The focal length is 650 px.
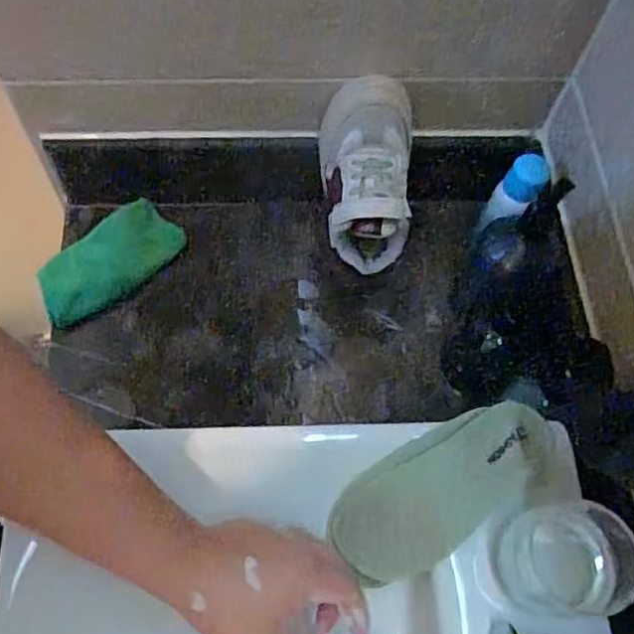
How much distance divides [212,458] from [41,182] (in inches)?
15.15

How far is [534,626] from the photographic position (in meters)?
0.446

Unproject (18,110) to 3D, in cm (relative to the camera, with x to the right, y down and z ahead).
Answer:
(-28.7, -19.8, 61.1)

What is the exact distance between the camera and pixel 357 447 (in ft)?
1.696

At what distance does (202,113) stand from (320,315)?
0.238 m

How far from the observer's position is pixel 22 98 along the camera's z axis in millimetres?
596

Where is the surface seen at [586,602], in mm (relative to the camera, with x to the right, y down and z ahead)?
(179, 191, 440)

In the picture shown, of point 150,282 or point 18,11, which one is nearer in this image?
point 18,11

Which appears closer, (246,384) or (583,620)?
(583,620)

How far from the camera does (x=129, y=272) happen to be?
0.696m

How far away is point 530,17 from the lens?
584mm

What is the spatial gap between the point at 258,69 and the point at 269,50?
0.022m

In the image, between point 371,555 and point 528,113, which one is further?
point 528,113

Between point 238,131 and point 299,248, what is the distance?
13.8 centimetres

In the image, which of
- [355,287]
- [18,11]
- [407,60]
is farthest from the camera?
[355,287]

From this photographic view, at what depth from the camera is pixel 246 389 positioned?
67.7cm

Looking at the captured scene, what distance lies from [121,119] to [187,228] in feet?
0.424

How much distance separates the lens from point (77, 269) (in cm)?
68.7

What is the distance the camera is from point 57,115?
0.620 metres

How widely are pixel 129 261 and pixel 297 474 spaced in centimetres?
31.8

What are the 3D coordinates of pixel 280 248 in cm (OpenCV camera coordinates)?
(-3.9, -7.2, 69.2)

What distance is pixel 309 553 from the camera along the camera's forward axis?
1.442ft

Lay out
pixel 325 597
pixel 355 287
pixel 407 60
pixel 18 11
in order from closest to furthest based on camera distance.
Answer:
1. pixel 325 597
2. pixel 18 11
3. pixel 407 60
4. pixel 355 287
